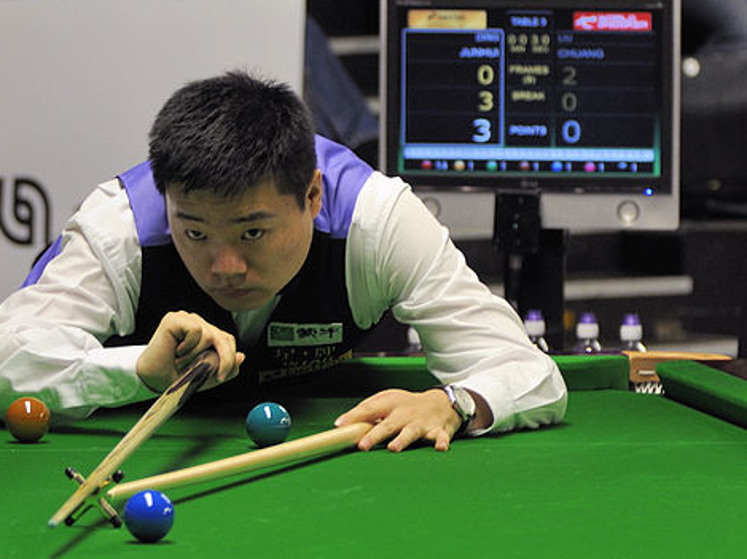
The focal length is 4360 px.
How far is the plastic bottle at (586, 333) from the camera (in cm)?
902.4
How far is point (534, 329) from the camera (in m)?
8.853
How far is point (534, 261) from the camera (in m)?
9.213
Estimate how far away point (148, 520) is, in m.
4.887
